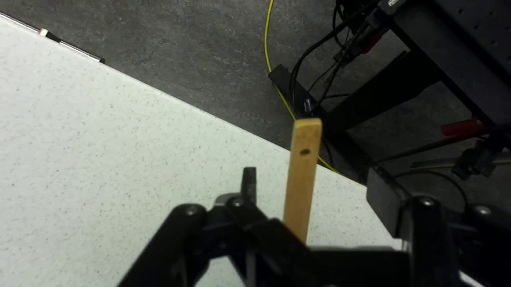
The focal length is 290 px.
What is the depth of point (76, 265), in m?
0.284
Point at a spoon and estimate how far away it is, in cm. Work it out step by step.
Position in the image: (302, 181)
Edges: (287, 177), (314, 181)
Apparent size = sqrt((314 - 287)**2 + (181 - 177)**2) = 27 px
Real size ~ 1.3 cm
Distance from the camera = focal length * real size / apparent size = 290 * 1.3 / 27 = 14.0 cm
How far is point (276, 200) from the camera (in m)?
0.295
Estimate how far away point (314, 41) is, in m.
1.241
